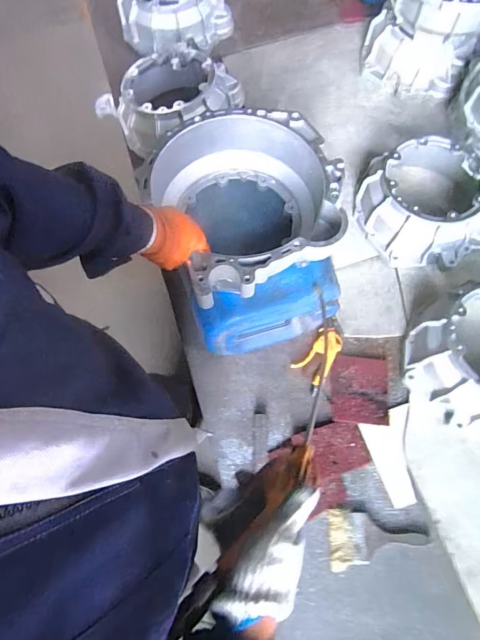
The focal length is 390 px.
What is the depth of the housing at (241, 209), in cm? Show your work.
Opposite edges: (145, 199), (305, 118)
Physical size parallel to the image plane ≈ 32.4 cm
Apparent size = √((305 - 145)² + (199 - 118)²) = 179 px
Depth = focal length × physical size / apparent size = 390 × 32.4 / 179 = 70.6 cm
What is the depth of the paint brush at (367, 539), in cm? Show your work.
Opposite edges: (327, 542), (427, 537)
Physical size parallel to the image plane ≈ 20.2 cm
Apparent size = √((427 - 327)² + (542 - 537)²) = 100 px
Depth = focal length × physical size / apparent size = 390 × 20.2 / 100 = 78.8 cm
